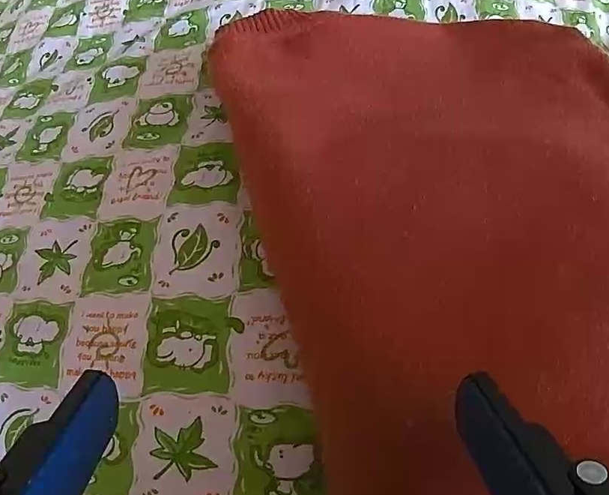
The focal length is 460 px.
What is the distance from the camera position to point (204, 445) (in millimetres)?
160

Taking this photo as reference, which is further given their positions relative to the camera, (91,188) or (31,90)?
(31,90)

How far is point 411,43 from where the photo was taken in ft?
0.778

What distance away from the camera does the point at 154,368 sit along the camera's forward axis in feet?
0.586

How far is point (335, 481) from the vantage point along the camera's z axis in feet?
0.441

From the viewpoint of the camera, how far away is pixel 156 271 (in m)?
0.205

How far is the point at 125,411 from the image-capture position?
169 mm

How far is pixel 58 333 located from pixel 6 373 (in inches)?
1.34

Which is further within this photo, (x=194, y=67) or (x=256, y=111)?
(x=194, y=67)

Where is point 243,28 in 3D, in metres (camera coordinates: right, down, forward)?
(-0.035, -0.128, 0.248)

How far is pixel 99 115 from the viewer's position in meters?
0.268

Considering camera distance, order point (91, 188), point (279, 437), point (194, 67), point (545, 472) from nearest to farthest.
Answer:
1. point (545, 472)
2. point (279, 437)
3. point (91, 188)
4. point (194, 67)

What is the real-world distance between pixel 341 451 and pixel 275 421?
0.038 meters

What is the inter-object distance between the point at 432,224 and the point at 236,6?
9.56 inches

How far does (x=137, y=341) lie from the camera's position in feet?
0.608

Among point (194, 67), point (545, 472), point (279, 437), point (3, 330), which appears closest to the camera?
point (545, 472)

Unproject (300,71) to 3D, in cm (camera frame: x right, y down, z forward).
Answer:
(-0.2, -9.0, 22.4)

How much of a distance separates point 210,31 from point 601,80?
10.08 inches

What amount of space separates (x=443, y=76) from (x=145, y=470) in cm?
22.4

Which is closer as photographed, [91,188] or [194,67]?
[91,188]

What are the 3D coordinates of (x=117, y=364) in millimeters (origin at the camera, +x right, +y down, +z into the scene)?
(-78, 50, 180)

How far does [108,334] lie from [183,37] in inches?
8.62

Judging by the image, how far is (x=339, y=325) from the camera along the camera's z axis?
14.7 cm
